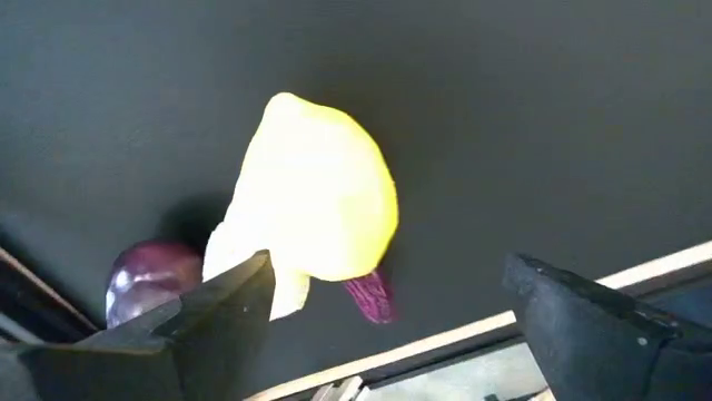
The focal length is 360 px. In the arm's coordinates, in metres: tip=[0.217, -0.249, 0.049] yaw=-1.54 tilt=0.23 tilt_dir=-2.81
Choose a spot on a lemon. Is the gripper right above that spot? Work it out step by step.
Lemon: pixel (317, 206)
Where the gripper would land: (372, 170)
Offset right in the picture ≈ -0.023 m
Offset up in the picture ≈ 0.012 m (as if seen from straight overhead; perspective puts the point's pixel below the landing spot)
Picture right, in the arm's axes = (cos(yaw), sin(yaw)) = (cos(-1.54), sin(-1.54)) = (0.031, -1.000)
Picture up, in the arm's axes = (-sin(yaw), cos(yaw)) = (1.000, 0.031)
Move = offset right × picture right + offset up × picture up = -0.023 × (0.031, -1.000) + 0.012 × (1.000, 0.031) = (0.011, 0.023) m
New position = tip + move = (0.217, -0.249) + (0.011, 0.023) = (0.228, -0.226) m
Distance to move = √(0.011² + 0.023²) = 0.025 m
Lined up (within 0.02 m)? 0.025 ≥ 0.02, so no
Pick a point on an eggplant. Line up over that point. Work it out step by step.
Eggplant: pixel (150, 277)
Where the gripper would land: (372, 170)
Offset right in the picture ≈ -0.093 m
Offset up in the picture ≈ -0.027 m
Picture right, in the arm's axes = (cos(yaw), sin(yaw)) = (cos(-1.54), sin(-1.54)) = (0.031, -1.000)
Picture up, in the arm's axes = (-sin(yaw), cos(yaw)) = (1.000, 0.031)
Move = offset right × picture right + offset up × picture up = -0.093 × (0.031, -1.000) + (-0.027) × (1.000, 0.031) = (-0.030, 0.092) m
New position = tip + move = (0.217, -0.249) + (-0.030, 0.092) = (0.187, -0.157) m
Distance to move = √((-0.030)² + 0.092²) = 0.097 m
Lined up before the move (within 0.02 m)? 0.097 ≥ 0.02, so no
